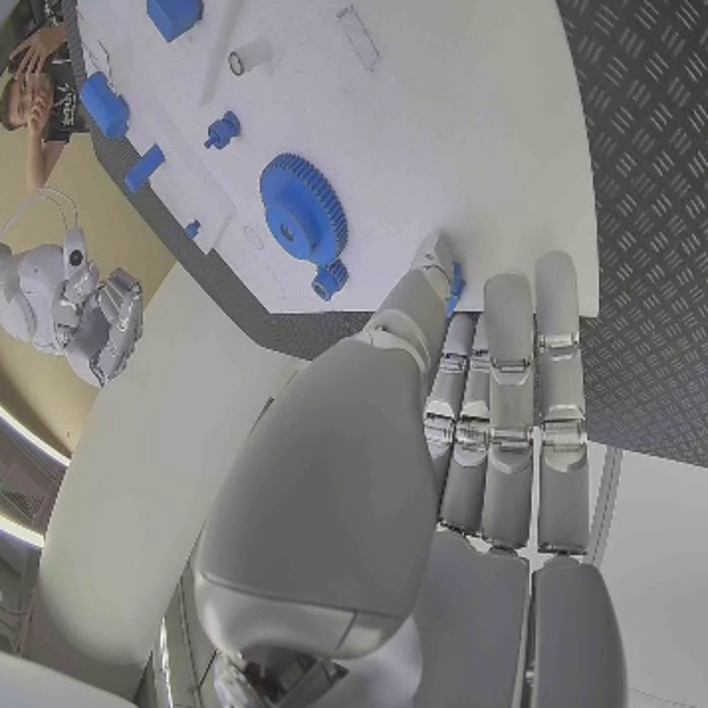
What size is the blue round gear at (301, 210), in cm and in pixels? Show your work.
Real size ~ 5.7 cm
Endpoints: (275, 158), (328, 262)
Apparent size = sqrt((328 - 275)**2 + (262 - 158)**2) = 117 px
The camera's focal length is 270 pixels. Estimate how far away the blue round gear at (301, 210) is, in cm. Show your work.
Distance from the camera = focal length * real size / apparent size = 270 * 5.7 / 117 = 13.2 cm
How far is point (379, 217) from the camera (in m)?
0.129
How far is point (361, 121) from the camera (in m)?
0.093
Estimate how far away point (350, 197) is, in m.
0.128
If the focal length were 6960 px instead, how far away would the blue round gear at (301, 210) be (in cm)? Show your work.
Distance from the camera = focal length * real size / apparent size = 6960 * 5.7 / 117 = 339.1 cm
